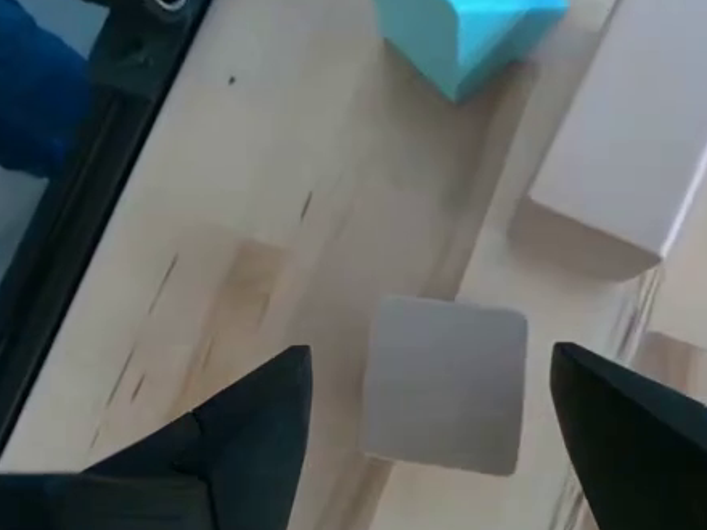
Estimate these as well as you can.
How far back from the lens is the plain wood cube at (x=445, y=384)? No need to be exact.

Approximately 10 cm

In this image, which is closer: point (x=161, y=460) or the wood bar at (x=661, y=122)?

Point (x=161, y=460)

Need to know the nearer one: the teal block at (x=471, y=24) or point (x=455, y=116).

The teal block at (x=471, y=24)

What's the distance to point (x=148, y=339) from the camera position? No need to be exact.

Approximately 14 cm

How far into the scene is point (x=638, y=134), counting from the camera? No need to be exact.

Approximately 10 cm

How much distance separates the camera from point (x=167, y=341)? No need to be exact.

Approximately 14 cm

Find the depth of point (x=572, y=13). No need to be exact.

Approximately 13 cm

Please tell me the depth of point (x=302, y=501) as seen from the camera. No need to be exact.

Approximately 12 cm

